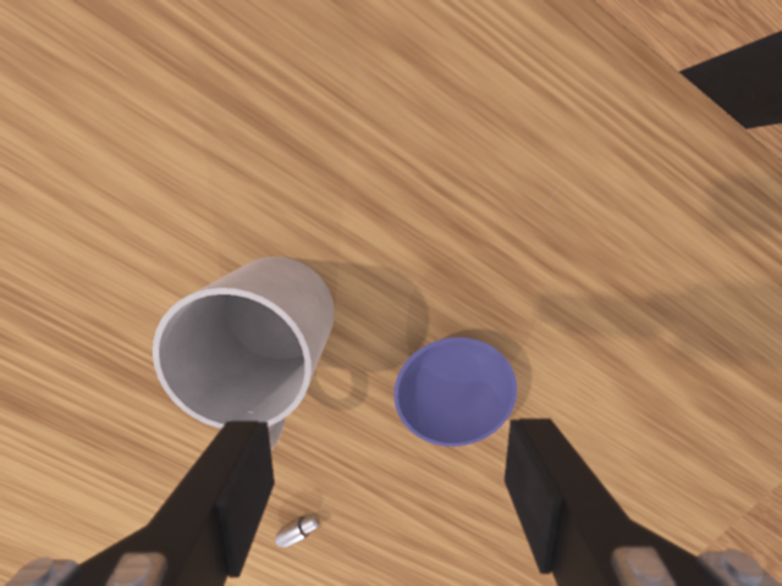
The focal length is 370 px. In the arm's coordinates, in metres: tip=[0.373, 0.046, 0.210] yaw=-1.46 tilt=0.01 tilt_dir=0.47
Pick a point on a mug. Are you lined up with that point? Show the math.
Mug: at (246, 343)
Spot straight below the gripper: (389, 286)
Gap right in the image ≈ -0.105 m
Gap up in the image ≈ -0.042 m
Image right, in the arm's axes = (cos(yaw), sin(yaw)) = (cos(-1.46), sin(-1.46)) = (0.111, -0.994)
Image up, in the arm's axes = (-sin(yaw), cos(yaw)) = (0.994, 0.111)
Move = gap right × image right + gap up × image up = -0.105 × (0.111, -0.994) + (-0.042) × (0.994, 0.111) = (-0.053, 0.100) m
New position = tip + move = (0.373, 0.046) + (-0.053, 0.100) = (0.320, 0.146) m
Length of the move = √((-0.053)² + 0.100²) = 0.113 m
Lined up (within 0.02 m)? 0.113 ≥ 0.02, so no
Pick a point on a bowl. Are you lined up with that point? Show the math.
Bowl: at (455, 392)
Spot straight below the gripper: (389, 286)
Gap right in the image ≈ 0.050 m
Gap up in the image ≈ -0.084 m
Image right, in the arm's axes = (cos(yaw), sin(yaw)) = (cos(-1.46), sin(-1.46)) = (0.111, -0.994)
Image up, in the arm's axes = (-sin(yaw), cos(yaw)) = (0.994, 0.111)
Move = gap right × image right + gap up × image up = 0.050 × (0.111, -0.994) + (-0.084) × (0.994, 0.111) = (-0.078, -0.059) m
New position = tip + move = (0.373, 0.046) + (-0.078, -0.059) = (0.295, -0.013) m
Length of the move = √((-0.078)² + (-0.059)²) = 0.098 m
Lined up (within 0.02 m)? 0.098 ≥ 0.02, so no
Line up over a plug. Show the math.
Plug: at (297, 530)
Spot straight below the gripper: (389, 286)
Gap right in the image ≈ -0.078 m
Gap up in the image ≈ -0.206 m
Image right, in the arm's axes = (cos(yaw), sin(yaw)) = (cos(-1.46), sin(-1.46)) = (0.111, -0.994)
Image up, in the arm's axes = (-sin(yaw), cos(yaw)) = (0.994, 0.111)
Move = gap right × image right + gap up × image up = -0.078 × (0.111, -0.994) + (-0.206) × (0.994, 0.111) = (-0.213, 0.055) m
New position = tip + move = (0.373, 0.046) + (-0.213, 0.055) = (0.160, 0.101) m
Length of the move = √((-0.213)² + 0.055²) = 0.220 m
Lined up already (within 0.02 m)? 0.220 ≥ 0.02, so no
